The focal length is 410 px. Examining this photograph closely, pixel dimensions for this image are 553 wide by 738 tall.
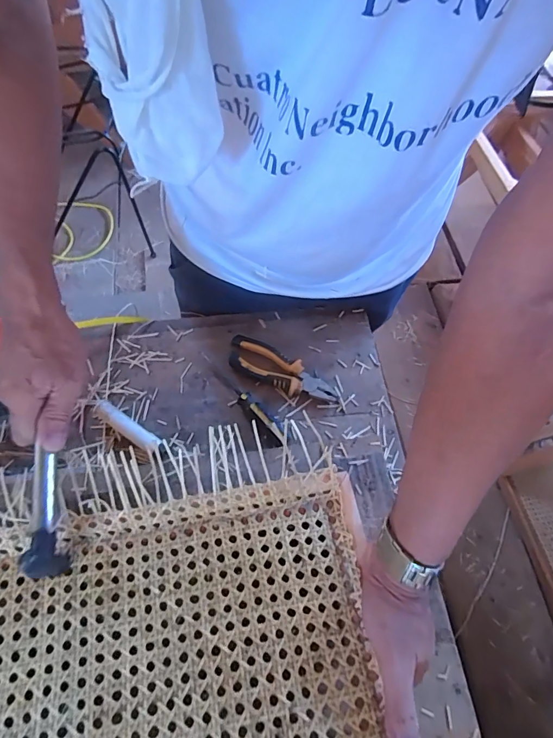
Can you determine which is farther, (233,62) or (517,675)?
(517,675)

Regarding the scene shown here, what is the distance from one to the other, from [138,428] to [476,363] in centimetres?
41.7

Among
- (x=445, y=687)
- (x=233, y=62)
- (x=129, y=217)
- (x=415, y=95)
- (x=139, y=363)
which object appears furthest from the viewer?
(x=129, y=217)

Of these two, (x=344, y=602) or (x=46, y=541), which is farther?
(x=344, y=602)

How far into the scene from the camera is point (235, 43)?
214 mm

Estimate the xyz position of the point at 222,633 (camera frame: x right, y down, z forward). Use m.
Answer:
(-0.046, 0.227, 0.355)

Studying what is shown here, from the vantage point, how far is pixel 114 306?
60.54 inches

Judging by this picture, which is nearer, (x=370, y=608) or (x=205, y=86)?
(x=205, y=86)

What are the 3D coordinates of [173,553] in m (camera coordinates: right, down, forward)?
(-0.095, 0.171, 0.383)

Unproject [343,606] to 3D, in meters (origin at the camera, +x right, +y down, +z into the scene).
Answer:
(0.061, 0.214, 0.373)

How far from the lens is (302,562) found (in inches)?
15.26

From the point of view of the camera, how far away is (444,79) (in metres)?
0.182

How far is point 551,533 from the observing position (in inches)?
45.52

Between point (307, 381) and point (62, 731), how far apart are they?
1.372 feet

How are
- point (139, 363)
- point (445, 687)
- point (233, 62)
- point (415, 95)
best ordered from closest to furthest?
1. point (415, 95)
2. point (233, 62)
3. point (445, 687)
4. point (139, 363)

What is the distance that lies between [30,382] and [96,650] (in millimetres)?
231

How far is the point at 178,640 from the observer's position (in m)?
0.349

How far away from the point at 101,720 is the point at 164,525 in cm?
14.6

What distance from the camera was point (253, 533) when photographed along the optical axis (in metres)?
0.397

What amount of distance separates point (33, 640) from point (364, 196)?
429mm

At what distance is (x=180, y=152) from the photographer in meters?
0.230

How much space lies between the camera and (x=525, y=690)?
108.3cm

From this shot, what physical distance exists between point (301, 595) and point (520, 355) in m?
0.280
